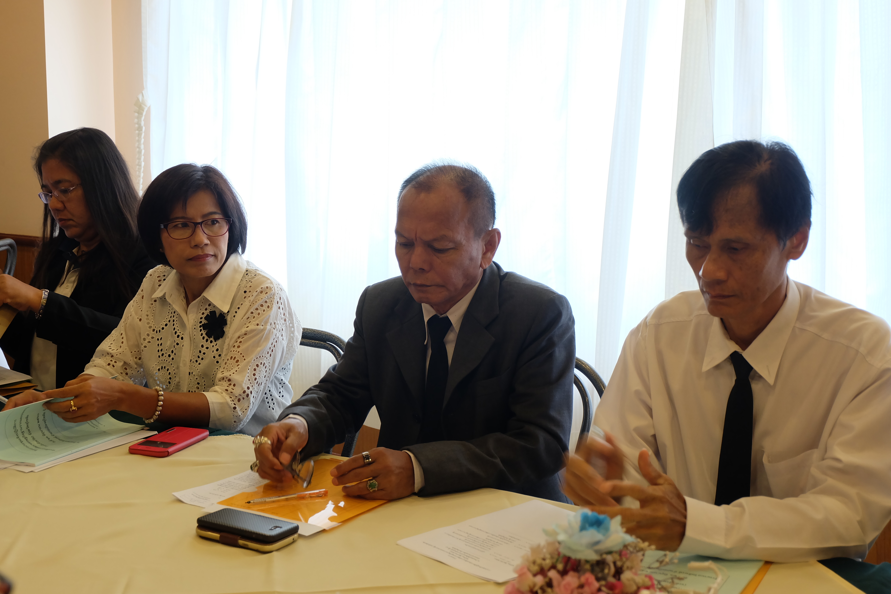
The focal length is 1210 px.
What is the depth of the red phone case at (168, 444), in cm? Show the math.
Opposite edges: (128, 451), (208, 432)
Actual size ~ 15.4 cm
Size in pixels = sqrt((208 - 128)**2 + (451 - 432)**2) = 82 px
Depth = focal length * actual size / size in pixels = 1210 * 15.4 / 82 = 227.2 cm
